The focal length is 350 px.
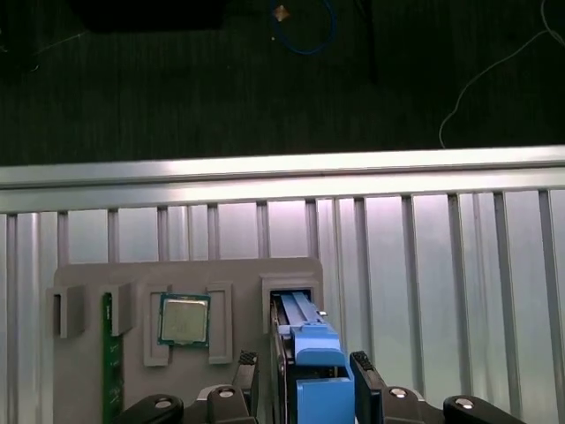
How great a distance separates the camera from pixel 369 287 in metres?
0.282

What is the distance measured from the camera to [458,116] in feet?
3.804

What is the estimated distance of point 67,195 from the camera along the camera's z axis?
276 millimetres

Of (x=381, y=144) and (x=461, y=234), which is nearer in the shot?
(x=461, y=234)

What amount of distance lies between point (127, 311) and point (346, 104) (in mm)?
1030

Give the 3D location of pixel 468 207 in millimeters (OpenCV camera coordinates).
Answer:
(155, -7, 291)

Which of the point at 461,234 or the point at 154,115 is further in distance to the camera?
the point at 154,115

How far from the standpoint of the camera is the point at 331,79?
1136mm

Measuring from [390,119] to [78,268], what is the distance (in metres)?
1.074

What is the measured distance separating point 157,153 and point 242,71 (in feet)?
1.235

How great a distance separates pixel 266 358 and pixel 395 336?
10.6cm

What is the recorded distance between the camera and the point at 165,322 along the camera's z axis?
0.256 metres

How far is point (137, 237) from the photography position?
27.7 cm

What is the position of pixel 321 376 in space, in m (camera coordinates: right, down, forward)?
(0.014, 0.059, 0.128)

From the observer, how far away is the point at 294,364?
13.0 cm

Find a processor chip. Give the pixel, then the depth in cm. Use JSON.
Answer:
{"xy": [184, 320], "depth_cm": 25.7}

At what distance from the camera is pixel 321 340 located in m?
0.131
